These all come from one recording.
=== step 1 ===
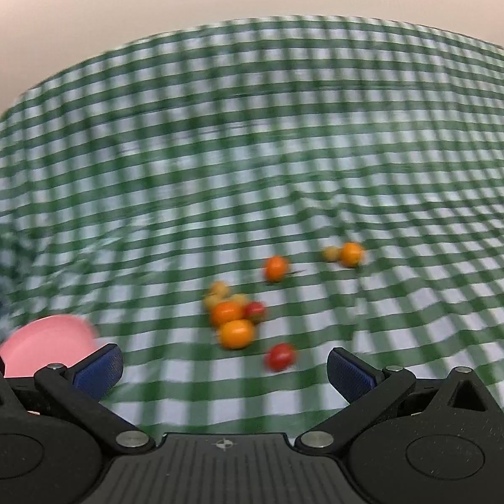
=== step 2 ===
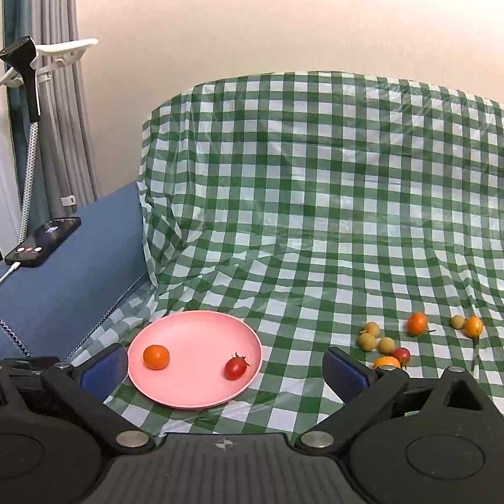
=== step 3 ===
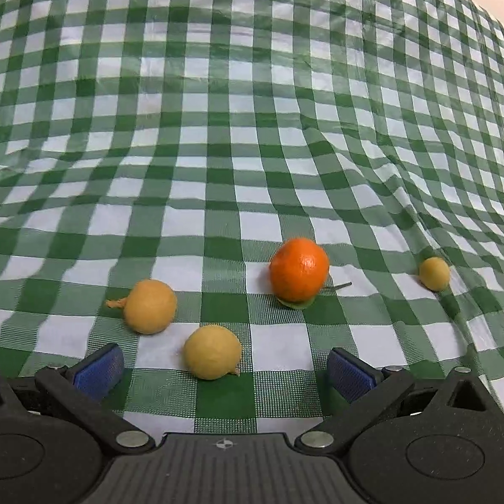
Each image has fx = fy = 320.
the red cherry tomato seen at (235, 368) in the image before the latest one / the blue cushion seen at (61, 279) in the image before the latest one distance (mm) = 284
